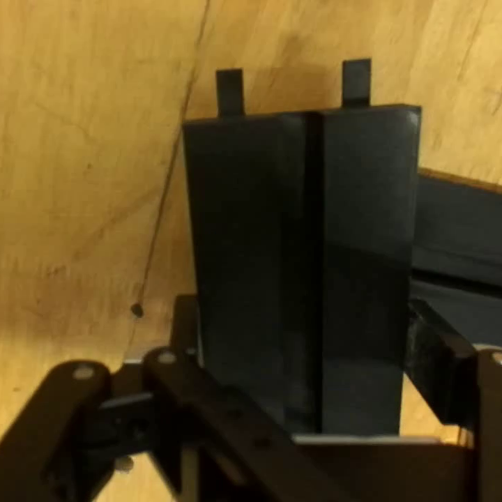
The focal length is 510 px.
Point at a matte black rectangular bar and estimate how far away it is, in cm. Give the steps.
Pixel: (370, 134)
Opposite edges: (324, 269), (409, 270)
Span in pixels = √((409 - 324)² + (270 - 269)²) = 85 px
Real span ≈ 2.5 cm
Depth = focal length × real span / span in pixels = 510 × 2.5 / 85 = 15.0 cm
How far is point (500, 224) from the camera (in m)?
0.185
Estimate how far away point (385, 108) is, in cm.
13.6
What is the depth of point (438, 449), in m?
0.095
